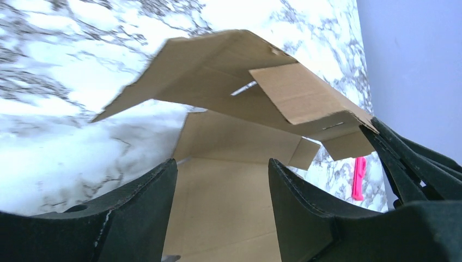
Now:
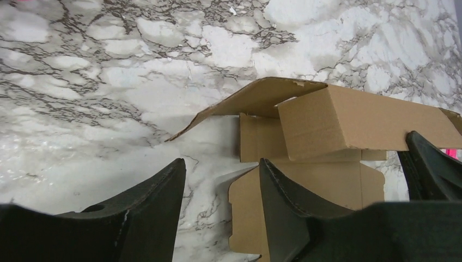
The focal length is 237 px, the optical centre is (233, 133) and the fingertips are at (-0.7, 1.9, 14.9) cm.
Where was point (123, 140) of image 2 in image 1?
[45, 117]
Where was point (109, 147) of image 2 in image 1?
[27, 123]
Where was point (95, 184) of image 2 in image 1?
[6, 162]
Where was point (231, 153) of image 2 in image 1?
[165, 139]
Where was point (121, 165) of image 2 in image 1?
[42, 142]
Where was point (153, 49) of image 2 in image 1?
[84, 30]
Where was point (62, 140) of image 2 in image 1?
out of view
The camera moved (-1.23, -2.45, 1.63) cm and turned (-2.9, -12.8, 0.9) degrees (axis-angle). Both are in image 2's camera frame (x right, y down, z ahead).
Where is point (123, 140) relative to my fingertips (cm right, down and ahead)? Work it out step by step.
In image 1: (45, 117)
Lens distortion: small
Without the rotation = (45, 117) rotated by (2.9, 12.8, -0.9) degrees = (119, 110)
Parallax in y = 110 − 140 = -30 px
Pixels from centre = 110 − 133 = -23 px
Depth = (focal length × move down − pixels from centre × move ahead) / parallax = (237 × (-2.45) − (-23) × 1.63) / (-30) = (-580.65 − (-37.49)) / (-30) = -543.16 / (-30) = 18.1 cm
Right of the camera = (x − centre x) × depth / focal length = (123 − 233) × 18.1 / 237 = -8.4 cm
Down from the camera = (y − centre y) × depth / focal length = (140 − 133) × 18.1 / 237 = 0.5 cm
Offset = (right, down, depth) − fingertips = (-8.4, 0.5, 18.1) − (-0.7, 1.9, 14.9) = (-7.7, -1.4, 3.2) cm
Between the fingers? no
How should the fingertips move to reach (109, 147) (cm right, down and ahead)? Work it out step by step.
In image 1: (27, 123)
Lens distortion: small
Without the rotation = (27, 123) rotated by (2.9, 12.8, -0.9) degrees = (105, 116)
Parallax in y = 116 − 147 = -31 px
Pixels from centre = 116 − 133 = -17 px
Depth = (focal length × move down − pixels from centre × move ahead) / parallax = (237 × (-2.45) − (-17) × 1.63) / (-31) = (-580.65 − (-27.71)) / (-31) = -552.94 / (-31) = 17.8 cm
Right of the camera = (x − centre x) × depth / focal length = (109 − 233) × 17.8 / 237 = -9.3 cm
Down from the camera = (y − centre y) × depth / focal length = (147 − 133) × 17.8 / 237 = 1.1 cm
Offset = (right, down, depth) − fingertips = (-9.3, 1.1, 17.8) − (-0.7, 1.9, 14.9) = (-8.6, -0.8, 2.9) cm
Between the fingers? no
